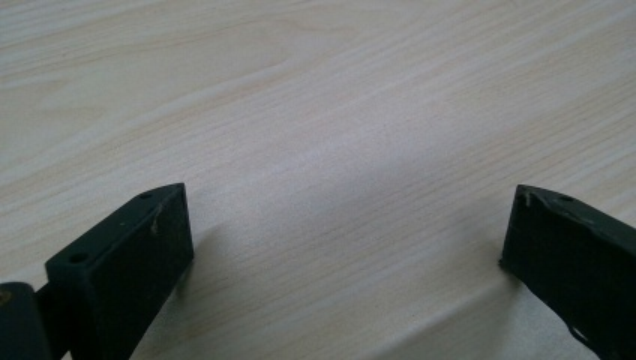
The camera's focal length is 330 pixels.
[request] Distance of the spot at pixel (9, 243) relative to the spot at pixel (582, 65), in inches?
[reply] 8.8
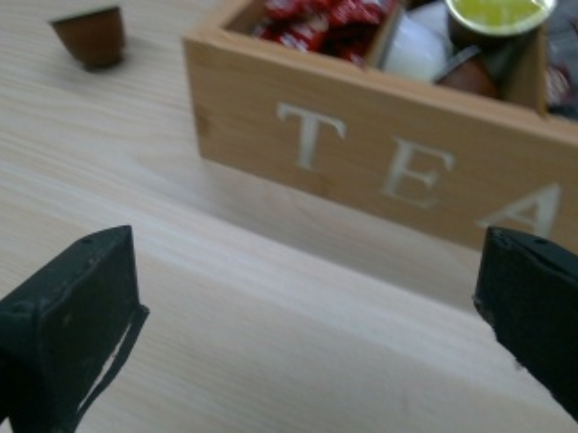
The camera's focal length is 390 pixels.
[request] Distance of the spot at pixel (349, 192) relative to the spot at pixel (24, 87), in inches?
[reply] 9.2
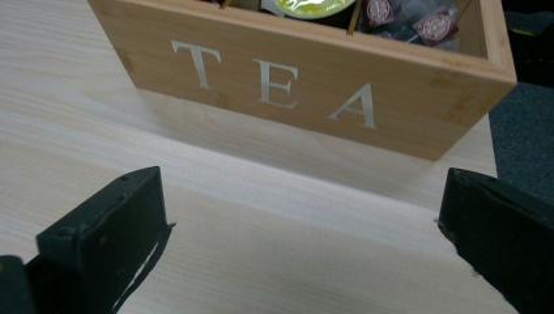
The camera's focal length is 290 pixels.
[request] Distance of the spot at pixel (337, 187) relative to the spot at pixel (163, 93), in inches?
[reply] 5.8
